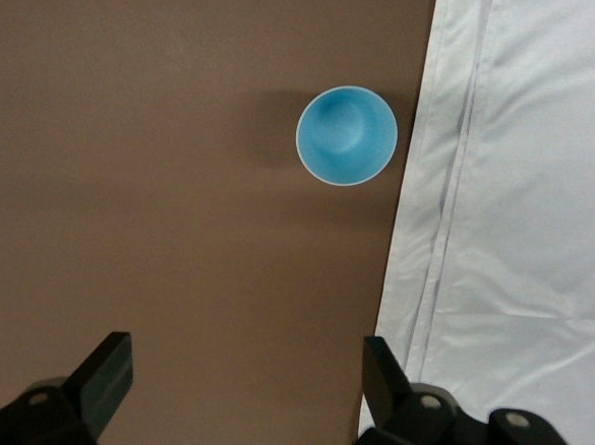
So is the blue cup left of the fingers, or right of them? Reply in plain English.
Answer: Right, no doubt.
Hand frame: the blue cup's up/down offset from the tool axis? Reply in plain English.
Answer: Just 0.112 m up.
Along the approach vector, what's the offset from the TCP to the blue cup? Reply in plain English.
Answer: Still 0.229 m.
